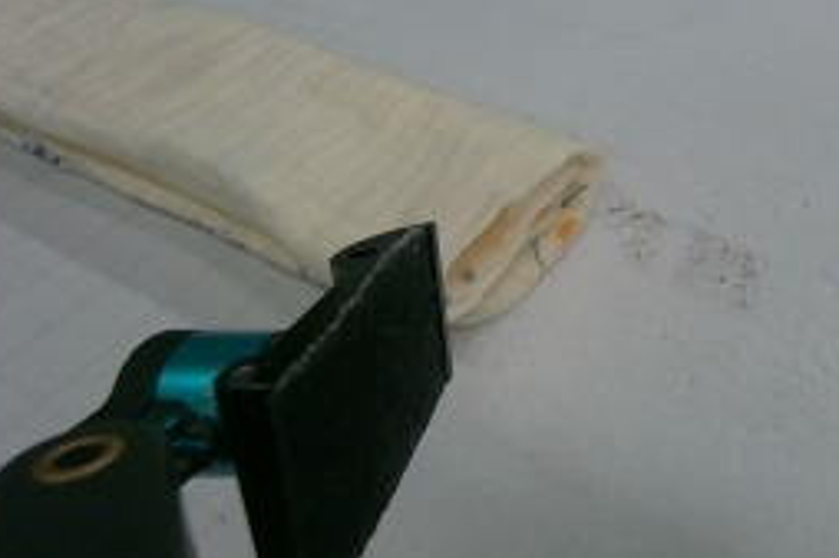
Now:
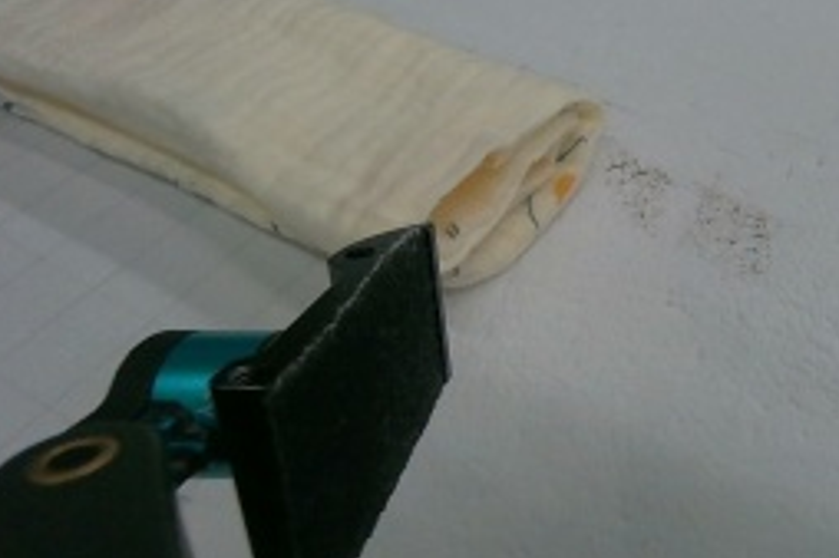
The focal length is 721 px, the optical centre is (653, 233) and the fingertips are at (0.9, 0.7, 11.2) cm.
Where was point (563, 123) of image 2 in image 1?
[567, 173]
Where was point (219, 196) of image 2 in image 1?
[252, 243]
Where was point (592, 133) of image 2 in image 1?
[593, 181]
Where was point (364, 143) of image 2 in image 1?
[390, 199]
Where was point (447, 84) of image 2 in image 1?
[462, 139]
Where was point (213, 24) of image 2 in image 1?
[248, 86]
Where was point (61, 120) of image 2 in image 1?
[106, 174]
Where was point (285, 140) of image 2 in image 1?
[319, 196]
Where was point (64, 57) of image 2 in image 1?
[115, 119]
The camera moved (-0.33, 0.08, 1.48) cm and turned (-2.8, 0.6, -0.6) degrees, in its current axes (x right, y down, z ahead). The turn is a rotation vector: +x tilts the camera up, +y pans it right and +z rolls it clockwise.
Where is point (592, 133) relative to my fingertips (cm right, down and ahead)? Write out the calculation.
In image 1: (593, 181)
Lens distortion: small, but the parallax is too slight for a reliable depth
Depth: about 19.4 cm
Right of the camera = (x - centre x) * depth / focal length = (592 - 653) * 19.4 / 721 = -1.6 cm
Down from the camera = (y - centre y) * depth / focal length = (133 - 233) * 19.4 / 721 = -2.7 cm
Offset = (right, down, depth) - fingertips = (-1.6, -2.7, 19.4) - (0.9, 0.7, 11.2) = (-2.5, -3.4, 8.2) cm
Would the fingertips close on that exact spot? no
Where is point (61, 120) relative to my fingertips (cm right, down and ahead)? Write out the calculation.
In image 1: (106, 174)
Lens distortion: small
Corrected for the turn = (106, 174) rotated by (2.8, -0.6, 0.6) degrees = (92, 132)
Parallax in x = 92 - 61 = 31 px
Pixels from centre = 92 - 653 = -561 px
Depth = (focal length * move right - pixels from centre * move ahead) / parallax = (721 * (-0.33) - (-561) * 1.48) / 31 = (-237.93 - (-830.28)) / 31 = 592.35 / 31 = 19.1 cm
Right of the camera: about -15.9 cm
Down from the camera: about -3.0 cm
Offset = (right, down, depth) - fingertips = (-15.9, -3.0, 19.1) - (0.9, 0.7, 11.2) = (-16.8, -3.7, 7.9) cm
Would the fingertips close on that exact spot? no
